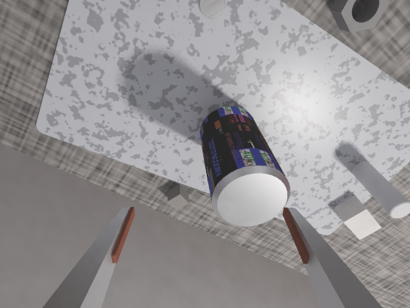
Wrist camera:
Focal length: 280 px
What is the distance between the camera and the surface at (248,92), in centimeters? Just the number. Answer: 30.6
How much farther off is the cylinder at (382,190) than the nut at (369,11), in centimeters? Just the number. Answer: 6.8
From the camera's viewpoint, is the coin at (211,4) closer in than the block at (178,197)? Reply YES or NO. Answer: YES
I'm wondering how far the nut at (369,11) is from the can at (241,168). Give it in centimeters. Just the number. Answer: 20.0
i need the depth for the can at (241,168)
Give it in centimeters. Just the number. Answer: 21.3
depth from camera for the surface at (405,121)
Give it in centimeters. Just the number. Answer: 34.8
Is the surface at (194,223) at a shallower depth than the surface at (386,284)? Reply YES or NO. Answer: YES
